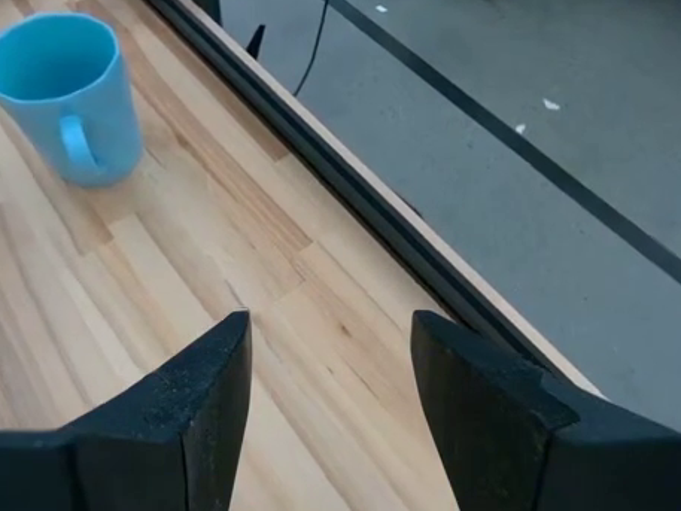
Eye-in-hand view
> Horizontal and vertical move so the jaws point at the blue mug at (51, 63)?
The end effector points straight at the blue mug at (51, 63) after shifting 19.2 centimeters to the left and 5.7 centimeters up.
> how far do I still have to push forward to be even with the blue mug at (51, 63)
The gripper's remaining advance to be level with the blue mug at (51, 63) is 28.5 centimeters.
